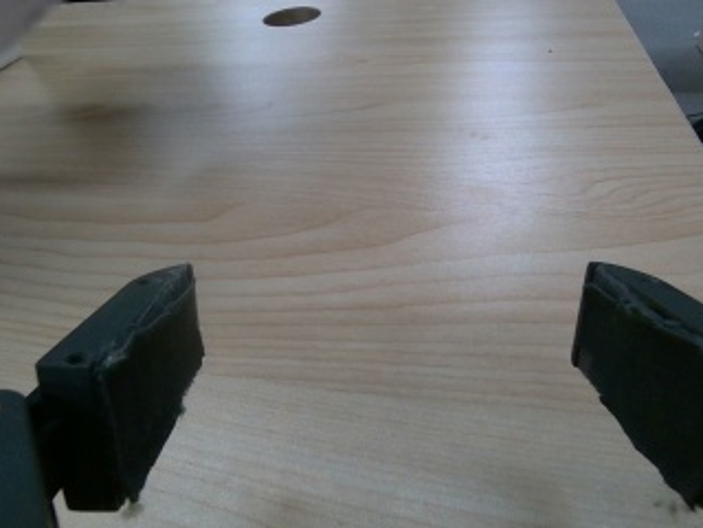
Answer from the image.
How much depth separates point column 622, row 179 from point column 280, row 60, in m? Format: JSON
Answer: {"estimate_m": 0.133}
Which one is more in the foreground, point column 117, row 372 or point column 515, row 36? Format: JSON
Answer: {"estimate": "point column 117, row 372"}
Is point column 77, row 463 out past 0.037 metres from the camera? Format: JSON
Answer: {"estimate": true}
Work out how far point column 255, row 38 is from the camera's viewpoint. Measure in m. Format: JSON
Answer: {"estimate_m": 0.373}
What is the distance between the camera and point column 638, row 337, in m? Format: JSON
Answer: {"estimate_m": 0.075}
